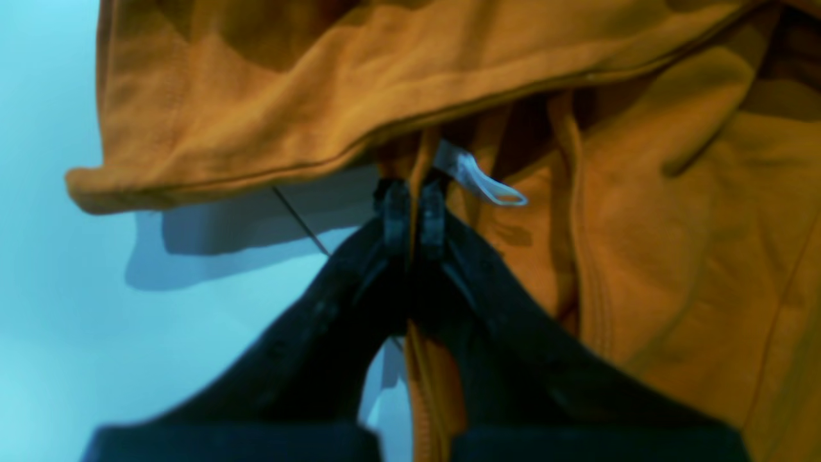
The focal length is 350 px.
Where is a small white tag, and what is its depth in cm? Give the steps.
Position in the image: (478, 178)
Edge pixels: (437, 149), (518, 206)
Size in pixels = √((518 - 437)² + (206 - 149)²) = 99 px
Actual size ≈ 3.4 cm
Distance from the camera = focal length × actual size / size in pixels = 350 × 3.4 / 99 = 12.0 cm
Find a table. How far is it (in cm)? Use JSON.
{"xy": [52, 288], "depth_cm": 13.2}
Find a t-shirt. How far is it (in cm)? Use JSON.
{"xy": [673, 256], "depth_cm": 11.5}
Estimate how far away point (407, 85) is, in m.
0.11
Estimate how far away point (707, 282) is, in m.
0.12
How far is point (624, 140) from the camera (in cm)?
12.4
